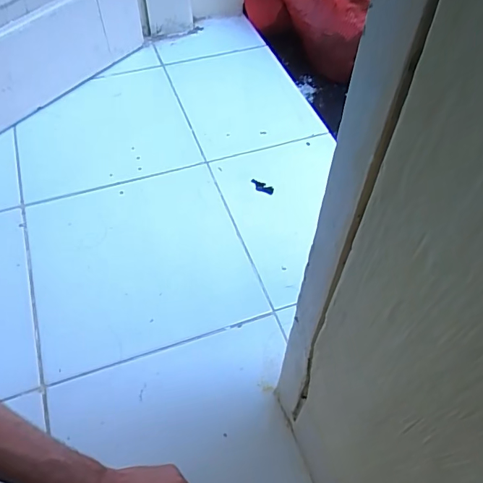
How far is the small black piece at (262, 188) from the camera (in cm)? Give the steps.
Edge pixels: (251, 182), (273, 191)
Physical span ≈ 4.0 cm
Span in pixels = sqrt((273 - 251)^2 + (191 - 182)^2) = 24 px
Focal length ≈ 460 px
Depth = focal length * physical span / span in pixels = 460 * 4.0 / 24 = 76.7 cm
